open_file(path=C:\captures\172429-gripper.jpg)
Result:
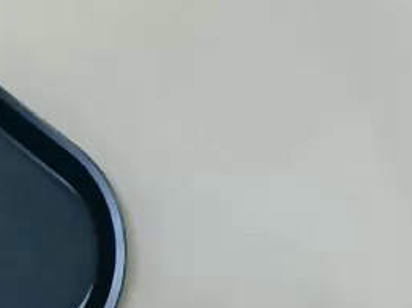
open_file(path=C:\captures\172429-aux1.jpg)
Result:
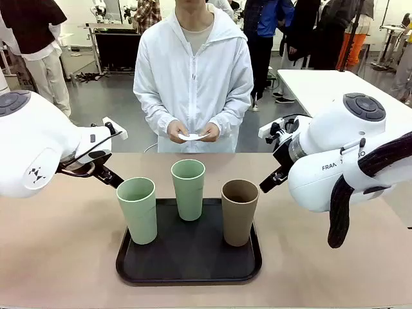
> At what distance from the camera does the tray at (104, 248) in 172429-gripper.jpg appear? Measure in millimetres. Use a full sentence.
The tray at (104, 248) in 172429-gripper.jpg appears at a camera distance of 242 mm.
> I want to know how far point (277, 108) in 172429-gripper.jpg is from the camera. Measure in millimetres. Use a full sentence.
The depth of point (277, 108) in 172429-gripper.jpg is 268 mm.
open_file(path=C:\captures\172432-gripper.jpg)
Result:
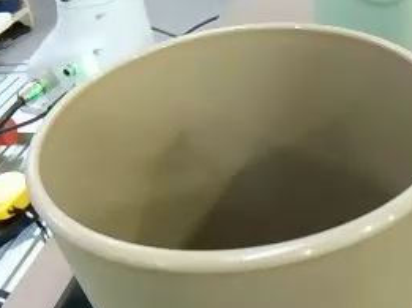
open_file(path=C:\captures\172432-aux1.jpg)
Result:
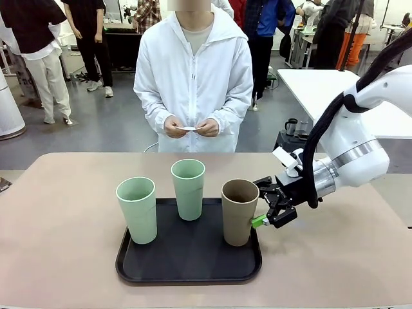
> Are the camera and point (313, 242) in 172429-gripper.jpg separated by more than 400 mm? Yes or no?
no
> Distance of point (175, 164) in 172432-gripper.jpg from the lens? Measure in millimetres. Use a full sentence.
Along the camera's viewing axis, point (175, 164) in 172432-gripper.jpg is 158 mm out.
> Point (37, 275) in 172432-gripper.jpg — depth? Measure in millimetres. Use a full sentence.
The distance from the camera to point (37, 275) in 172432-gripper.jpg is 314 mm.
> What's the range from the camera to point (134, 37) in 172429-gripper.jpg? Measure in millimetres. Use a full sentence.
Point (134, 37) in 172429-gripper.jpg appears at a camera distance of 277 mm.
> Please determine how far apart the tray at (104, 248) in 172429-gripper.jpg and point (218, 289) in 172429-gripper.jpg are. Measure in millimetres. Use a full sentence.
The distance of the tray at (104, 248) in 172429-gripper.jpg from point (218, 289) in 172429-gripper.jpg is about 53 mm.
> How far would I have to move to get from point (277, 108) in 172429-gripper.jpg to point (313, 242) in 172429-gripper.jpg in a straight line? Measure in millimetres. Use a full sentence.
The vector from point (277, 108) in 172429-gripper.jpg to point (313, 242) in 172429-gripper.jpg has a length of 65 mm.
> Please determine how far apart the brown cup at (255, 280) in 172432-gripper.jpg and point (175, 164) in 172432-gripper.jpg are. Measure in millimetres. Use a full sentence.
The distance from the brown cup at (255, 280) in 172432-gripper.jpg to point (175, 164) in 172432-gripper.jpg is 82 mm.
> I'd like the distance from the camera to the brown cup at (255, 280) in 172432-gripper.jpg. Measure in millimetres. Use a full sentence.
The brown cup at (255, 280) in 172432-gripper.jpg appears at a camera distance of 78 mm.
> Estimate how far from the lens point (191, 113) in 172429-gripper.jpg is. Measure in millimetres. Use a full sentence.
Point (191, 113) in 172429-gripper.jpg has a depth from the camera of 267 mm.
